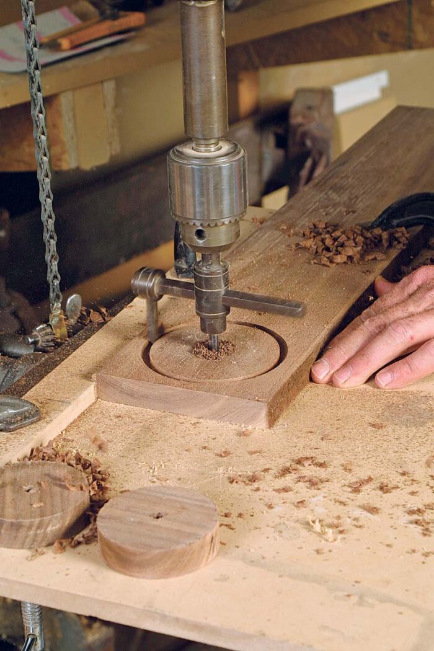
Prompt: What's the camera's distance to the wood chip pile at (348,243) (mm)?
Response: 1091

Prompt: Where along the depth axis is the wooden disc at (214,370), counting from the camera (mm)?
Response: 930

Prompt: Estimate the extra distance from the camera to the spot at (50,83) compared with the spot at (193,66). In mm, please.
Response: 559

Prompt: Next: the spot at (255,498) or the spot at (52,85), which is closer to the camera?
Response: spot at (255,498)

Prompt: Kindly provide the distance between the wooden disc at (214,370) and the wood chip pile at (348,243). In mm, please.
Response: 220

